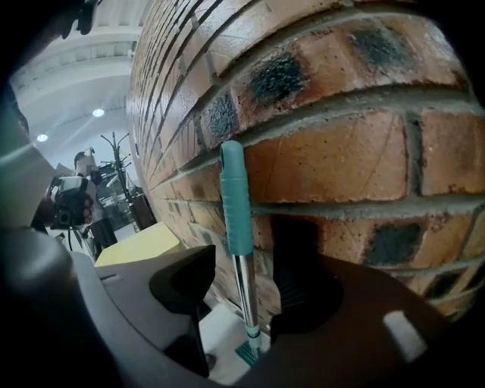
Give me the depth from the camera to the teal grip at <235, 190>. 93 mm.
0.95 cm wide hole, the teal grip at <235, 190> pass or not No.
